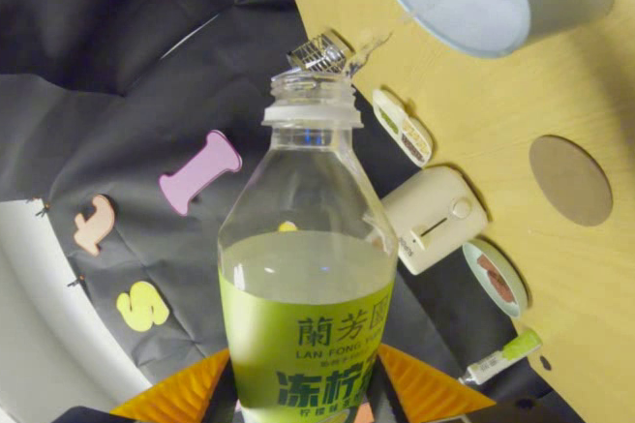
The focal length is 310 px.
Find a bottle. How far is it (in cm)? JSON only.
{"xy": [306, 235], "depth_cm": 8.4}
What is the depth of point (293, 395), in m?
0.090
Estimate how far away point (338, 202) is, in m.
0.088
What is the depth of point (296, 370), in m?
0.087
